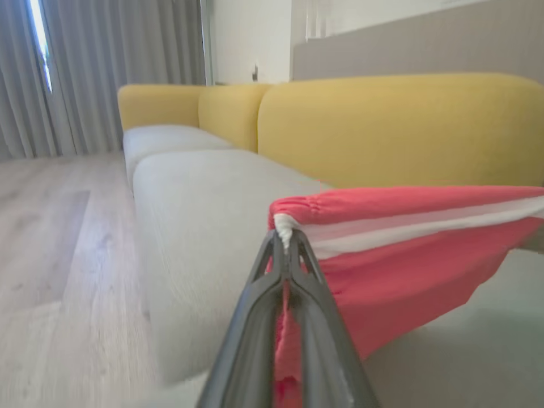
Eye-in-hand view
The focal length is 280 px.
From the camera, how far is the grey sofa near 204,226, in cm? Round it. 56 centimeters
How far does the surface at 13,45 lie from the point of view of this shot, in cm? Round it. 239 centimeters
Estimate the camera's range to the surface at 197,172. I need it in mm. 922 millimeters
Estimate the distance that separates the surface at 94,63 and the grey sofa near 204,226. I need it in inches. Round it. 117 inches
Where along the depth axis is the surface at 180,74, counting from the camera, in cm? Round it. 307 centimeters
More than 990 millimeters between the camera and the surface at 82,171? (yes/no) Yes
